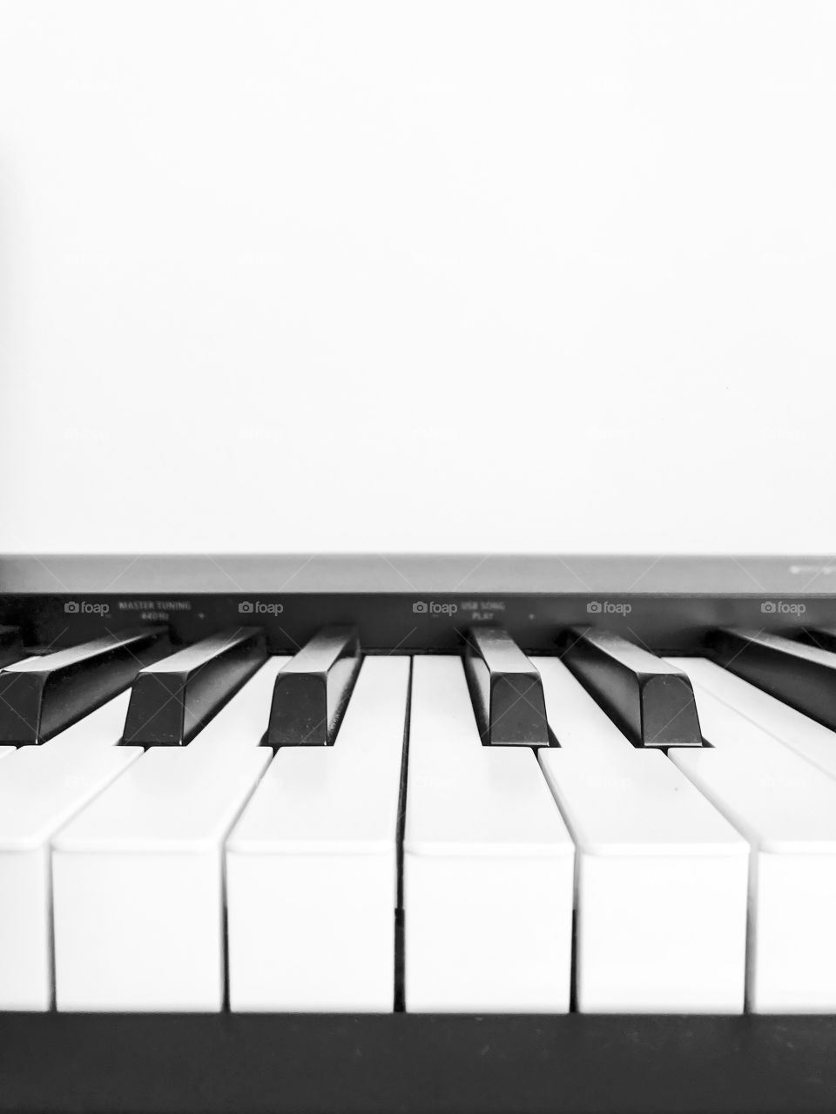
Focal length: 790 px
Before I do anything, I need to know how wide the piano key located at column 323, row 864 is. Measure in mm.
Looks like 27 mm.
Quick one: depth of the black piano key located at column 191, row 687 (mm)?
Its depth is about 171 mm.
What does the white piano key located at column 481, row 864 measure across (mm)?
Probably around 26 mm.
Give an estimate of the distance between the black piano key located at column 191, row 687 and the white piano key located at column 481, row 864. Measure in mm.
Somewhere around 79 mm.
